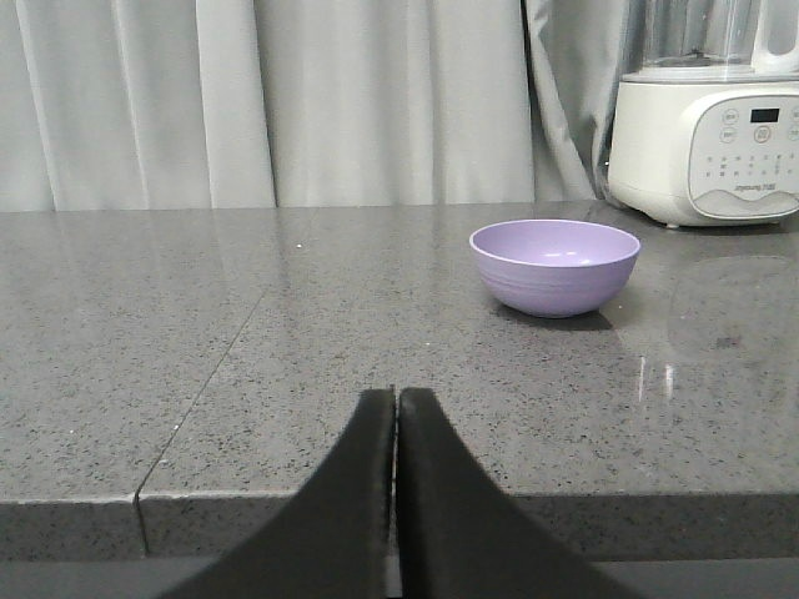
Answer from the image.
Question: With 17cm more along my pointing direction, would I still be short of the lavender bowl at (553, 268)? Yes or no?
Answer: yes

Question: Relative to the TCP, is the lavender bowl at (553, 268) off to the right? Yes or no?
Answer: yes

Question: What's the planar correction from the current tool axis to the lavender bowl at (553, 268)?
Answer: right by 11.4cm, down by 8.3cm

